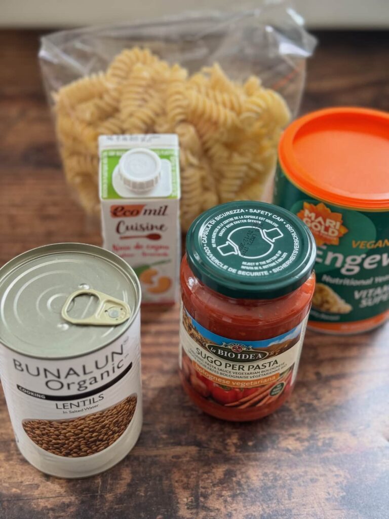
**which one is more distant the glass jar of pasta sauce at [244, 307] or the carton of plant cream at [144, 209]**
the carton of plant cream

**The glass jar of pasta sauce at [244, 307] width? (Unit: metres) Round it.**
0.07 m

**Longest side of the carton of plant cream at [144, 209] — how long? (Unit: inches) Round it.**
4 in

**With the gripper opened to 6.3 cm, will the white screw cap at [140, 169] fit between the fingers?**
yes

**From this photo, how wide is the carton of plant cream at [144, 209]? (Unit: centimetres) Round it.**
5 cm

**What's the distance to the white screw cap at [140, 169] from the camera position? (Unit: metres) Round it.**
0.57 m

